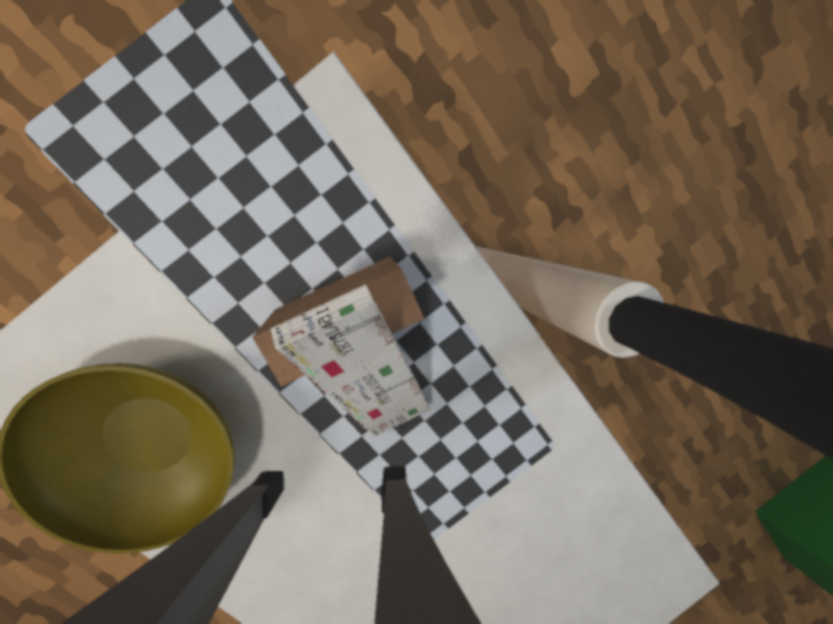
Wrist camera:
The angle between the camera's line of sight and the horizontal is 74°.
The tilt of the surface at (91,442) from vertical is 65°.
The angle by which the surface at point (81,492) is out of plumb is 52°.
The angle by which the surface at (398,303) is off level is 0°.
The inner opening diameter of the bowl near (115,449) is 184 mm.
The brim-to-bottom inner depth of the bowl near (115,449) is 50 mm.
